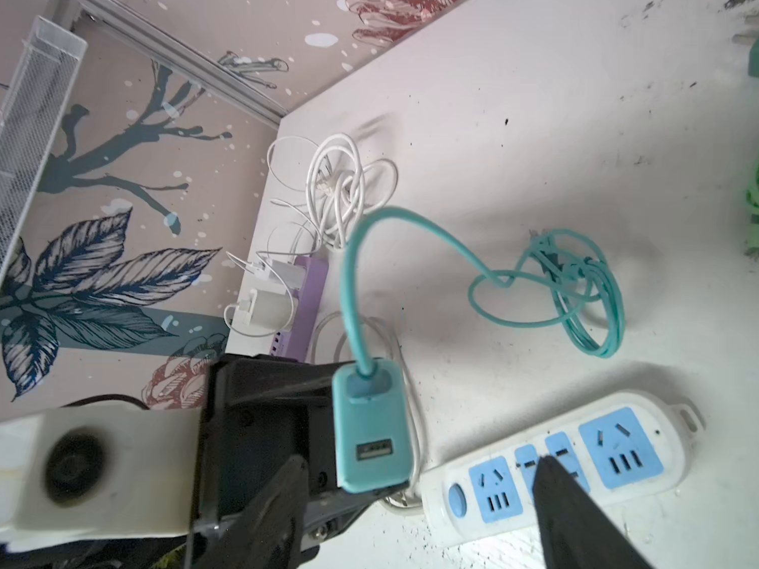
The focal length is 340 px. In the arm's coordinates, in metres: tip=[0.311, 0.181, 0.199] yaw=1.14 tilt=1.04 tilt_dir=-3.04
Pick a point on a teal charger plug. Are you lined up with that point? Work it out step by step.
Teal charger plug: pixel (371, 429)
Going straight down, the gripper lands at: (588, 441)
Offset right in the picture ≈ -0.027 m
Offset up in the picture ≈ 0.011 m
Picture right, in the arm's axes = (cos(yaw), sin(yaw)) = (cos(1.14), sin(1.14)) = (0.418, 0.909)
Picture up, in the arm's axes = (-sin(yaw), cos(yaw)) = (-0.909, 0.418)
Move = offset right × picture right + offset up × picture up = -0.027 × (0.418, 0.909) + 0.011 × (-0.909, 0.418) = (-0.021, -0.020) m
Goal = tip + move = (0.311, 0.181) + (-0.021, -0.020) = (0.290, 0.161) m
Length of the move = √((-0.021)² + (-0.020)²) = 0.029 m
Lined up (within 0.02 m)? 0.029 ≥ 0.02, so no
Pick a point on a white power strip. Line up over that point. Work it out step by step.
White power strip: pixel (616, 442)
Going straight down, the gripper lands at: (588, 441)
Offset right in the picture ≈ 0.015 m
Offset up in the picture ≈ 0.000 m
Picture right, in the arm's axes = (cos(yaw), sin(yaw)) = (cos(1.14), sin(1.14)) = (0.418, 0.909)
Picture up, in the arm's axes = (-sin(yaw), cos(yaw)) = (-0.909, 0.418)
Move = offset right × picture right + offset up × picture up = 0.015 × (0.418, 0.909) + 0.000 × (-0.909, 0.418) = (0.006, 0.014) m
Goal = tip + move = (0.311, 0.181) + (0.006, 0.014) = (0.317, 0.195) m
Length of the move = √(0.006² + 0.014²) = 0.015 m
Already lined up (within 0.02 m)? 0.015 < 0.02, so yes
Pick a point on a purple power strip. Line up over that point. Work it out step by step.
Purple power strip: pixel (291, 341)
Going straight down, the gripper lands at: (588, 441)
Offset right in the picture ≈ -0.378 m
Offset up in the picture ≈ 0.110 m
Picture right, in the arm's axes = (cos(yaw), sin(yaw)) = (cos(1.14), sin(1.14)) = (0.418, 0.909)
Picture up, in the arm's axes = (-sin(yaw), cos(yaw)) = (-0.909, 0.418)
Move = offset right × picture right + offset up × picture up = -0.378 × (0.418, 0.909) + 0.110 × (-0.909, 0.418) = (-0.258, -0.298) m
Goal = tip + move = (0.311, 0.181) + (-0.258, -0.298) = (0.053, -0.117) m
Length of the move = √((-0.258)² + (-0.298)²) = 0.394 m
Already lined up (within 0.02 m)? 0.394 ≥ 0.02, so no
